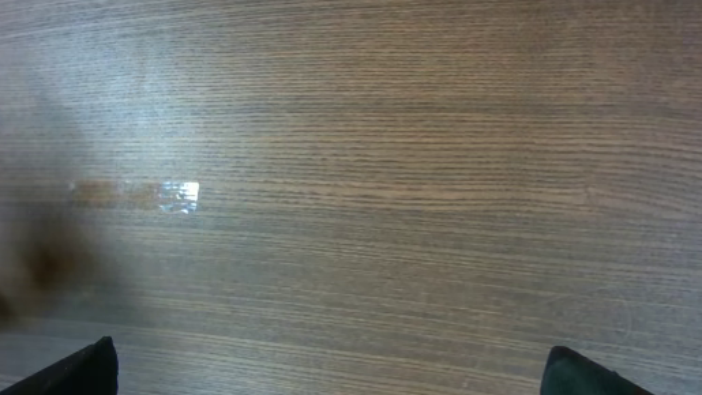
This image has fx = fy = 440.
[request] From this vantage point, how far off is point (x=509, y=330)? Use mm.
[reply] 236 millimeters
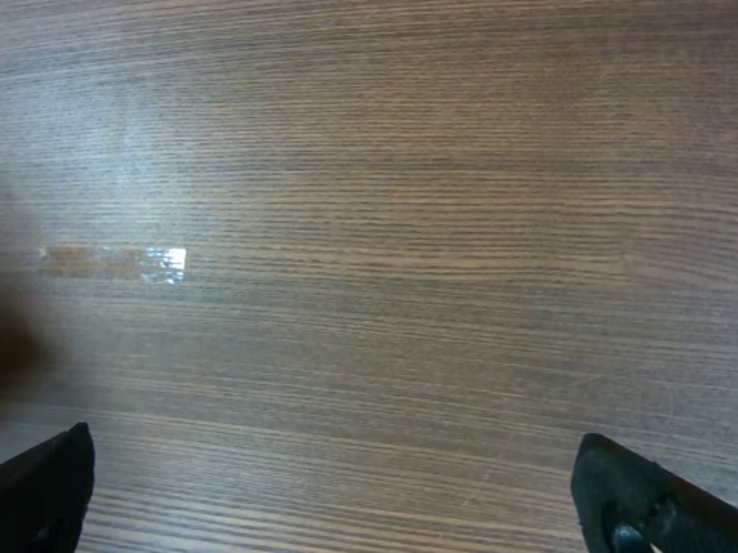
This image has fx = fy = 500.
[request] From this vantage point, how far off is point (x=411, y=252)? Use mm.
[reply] 241 millimeters
